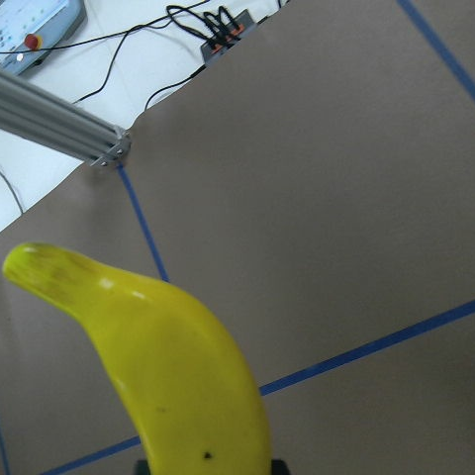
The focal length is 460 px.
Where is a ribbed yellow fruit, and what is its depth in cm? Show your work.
Position in the image: (177, 370)
Opposite edges: (113, 382), (209, 311)
Size in the image = sqrt((209 - 113)^2 + (382 - 311)^2) = 119 px
Physical size ≈ 3.6 cm
Depth = focal length * physical size / size in the image = 460 * 3.6 / 119 = 13.9 cm
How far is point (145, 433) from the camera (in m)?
0.133
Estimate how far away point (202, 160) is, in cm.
59.3
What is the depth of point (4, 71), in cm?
48.6
